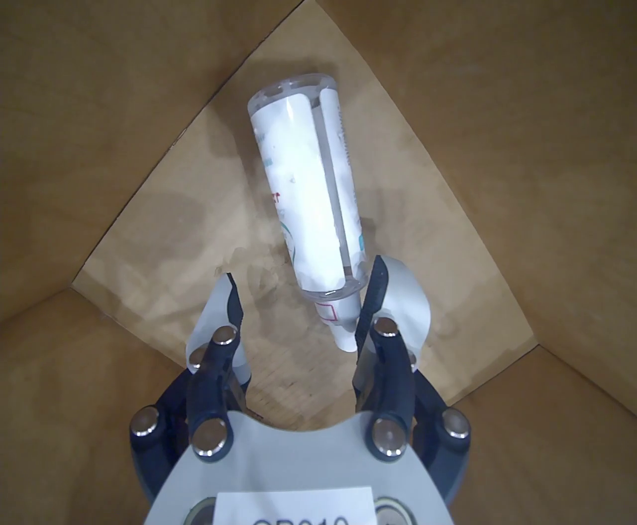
viewer distance to pixel column 409, row 89 ... 0.114 m
pixel column 98, row 84 z distance from camera ... 0.072 m
lens-to-pixel column 386, row 98 distance ... 0.127 m
pixel column 360, row 233 compared to pixel column 170, row 328, nearer ... pixel column 360, row 233
distance camera to pixel column 551, row 324 ... 0.147 m
pixel column 163, row 365 camera range ... 0.161 m
